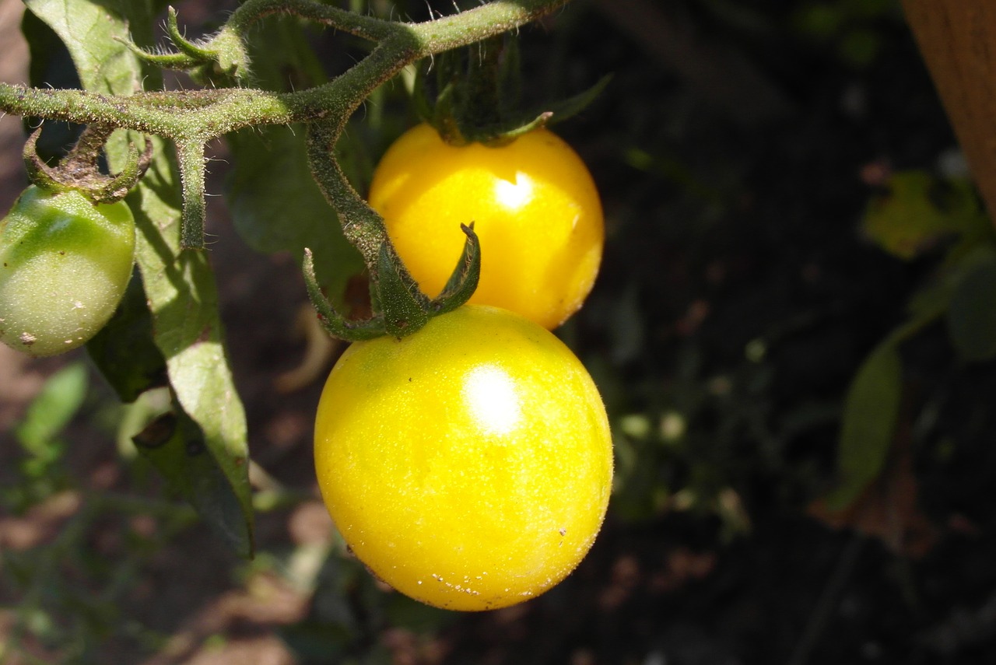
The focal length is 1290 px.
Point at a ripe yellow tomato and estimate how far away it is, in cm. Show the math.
Position in the image: (464, 458)
Opposite edges: (348, 351), (578, 562)
Size in pixels = sqrt((578 - 348)**2 + (562 - 351)**2) = 312 px
True size ~ 3.2 cm
Distance = focal length * true size / size in pixels = 1290 * 3.2 / 312 = 13.2 cm
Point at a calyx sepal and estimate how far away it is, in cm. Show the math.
Position in the image: (398, 294)
Opposite edges: (317, 313), (479, 274)
Size in pixels = sqrt((479 - 317)**2 + (313 - 274)**2) = 167 px
True size ~ 1.7 cm
Distance = focal length * true size / size in pixels = 1290 * 1.7 / 167 = 13.1 cm
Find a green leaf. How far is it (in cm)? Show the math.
Position in the image: (192, 340)
Opposite edges: (156, 139), (249, 554)
Size in pixels = sqrt((249 - 156)**2 + (554 - 139)**2) = 425 px
True size ~ 4.8 cm
Distance = focal length * true size / size in pixels = 1290 * 4.8 / 425 = 14.6 cm
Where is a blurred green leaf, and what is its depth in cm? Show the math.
Position in the image: (867, 423)
Opposite edges: (843, 507), (889, 340)
Size in pixels = sqrt((889 - 843)**2 + (507 - 340)**2) = 173 px
True size ~ 2.9 cm
Distance = focal length * true size / size in pixels = 1290 * 2.9 / 173 = 21.6 cm
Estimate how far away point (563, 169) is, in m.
0.151
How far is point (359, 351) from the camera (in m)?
0.138
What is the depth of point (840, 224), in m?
0.293
